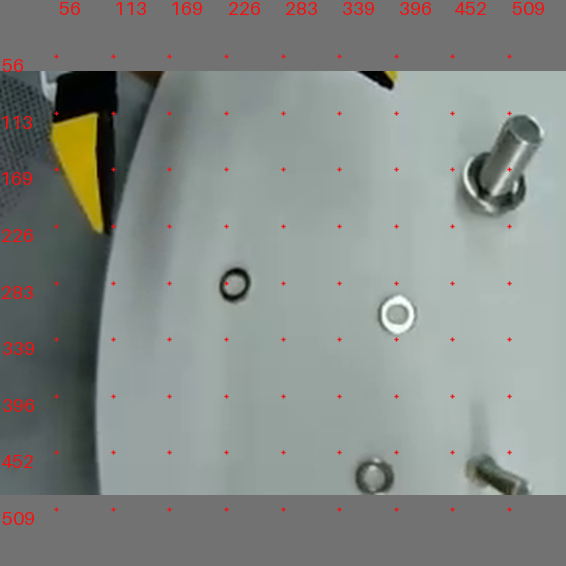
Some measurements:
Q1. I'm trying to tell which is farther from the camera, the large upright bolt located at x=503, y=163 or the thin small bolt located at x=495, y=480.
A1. It's the large upright bolt.

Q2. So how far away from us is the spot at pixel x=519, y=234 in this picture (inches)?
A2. It's 8 inches away.

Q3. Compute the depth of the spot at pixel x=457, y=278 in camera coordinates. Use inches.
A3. 8 inches, roughly.

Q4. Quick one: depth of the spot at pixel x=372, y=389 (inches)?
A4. Roughly 8 inches from the viewpoint.

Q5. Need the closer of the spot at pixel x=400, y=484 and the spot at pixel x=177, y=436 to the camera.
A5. The spot at pixel x=400, y=484 is in front.

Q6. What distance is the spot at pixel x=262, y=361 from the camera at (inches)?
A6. Roughly 9 inches.

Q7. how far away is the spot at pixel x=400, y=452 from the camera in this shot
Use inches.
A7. Roughly 7 inches.

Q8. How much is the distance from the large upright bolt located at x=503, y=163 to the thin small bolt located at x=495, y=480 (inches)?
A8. They're about 6 inches apart.

